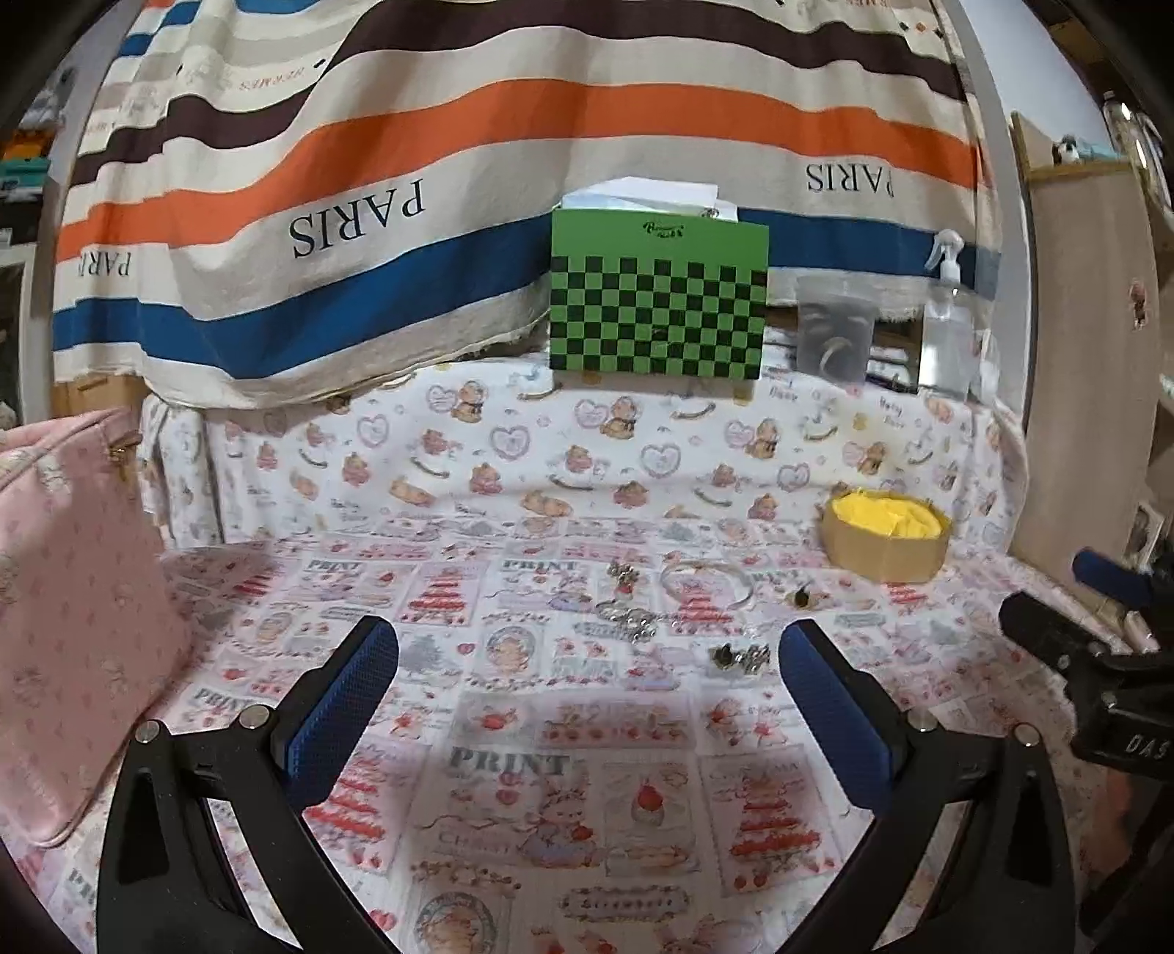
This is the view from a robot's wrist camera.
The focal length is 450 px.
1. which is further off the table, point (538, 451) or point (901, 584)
point (538, 451)
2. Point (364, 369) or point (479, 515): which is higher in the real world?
point (364, 369)
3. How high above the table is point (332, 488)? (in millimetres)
26
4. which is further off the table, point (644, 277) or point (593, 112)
point (593, 112)
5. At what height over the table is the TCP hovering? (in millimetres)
96
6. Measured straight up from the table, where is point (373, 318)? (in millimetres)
187
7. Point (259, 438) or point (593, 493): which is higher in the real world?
point (259, 438)
